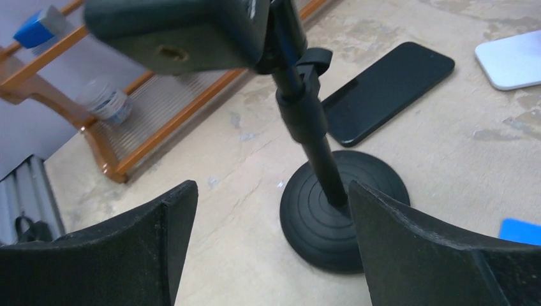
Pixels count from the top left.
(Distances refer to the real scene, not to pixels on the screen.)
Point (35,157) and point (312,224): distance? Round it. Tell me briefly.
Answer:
Roughly 55 centimeters.
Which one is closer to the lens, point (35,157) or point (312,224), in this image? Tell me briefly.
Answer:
Point (312,224).
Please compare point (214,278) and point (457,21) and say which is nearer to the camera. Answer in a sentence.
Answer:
Point (214,278) is nearer the lens.
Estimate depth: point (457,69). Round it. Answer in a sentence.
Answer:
The camera is 29 centimeters from point (457,69).
